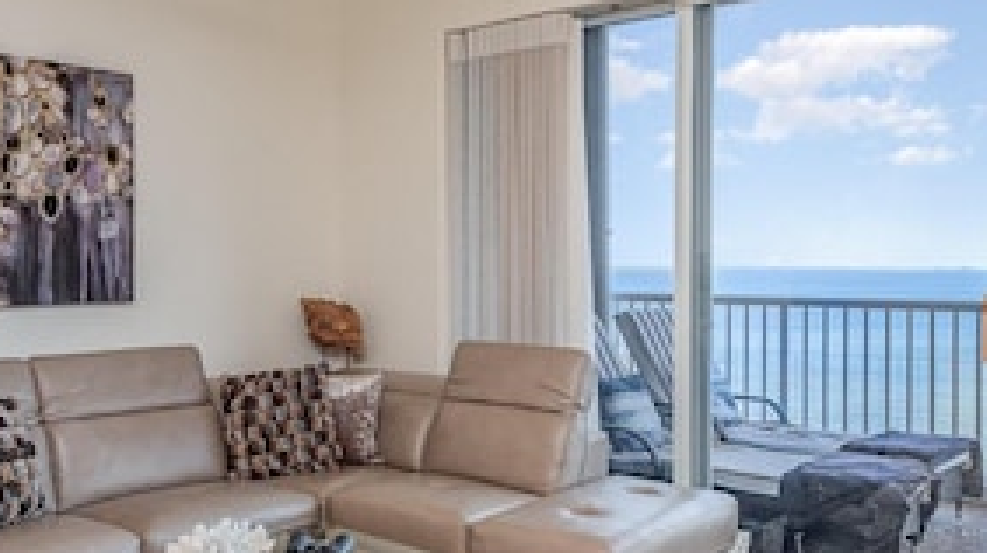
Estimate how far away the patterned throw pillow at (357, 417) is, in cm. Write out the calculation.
Endpoints: (353, 370), (353, 464)
True size ≈ 39.3 cm
Size in pixels = 464 − 370 = 94 px
Focal length ≈ 1020 px
Distance from the camera = focal length × true size ÷ size in pixels = 1020 × 39.3 ÷ 94 = 426.4 cm
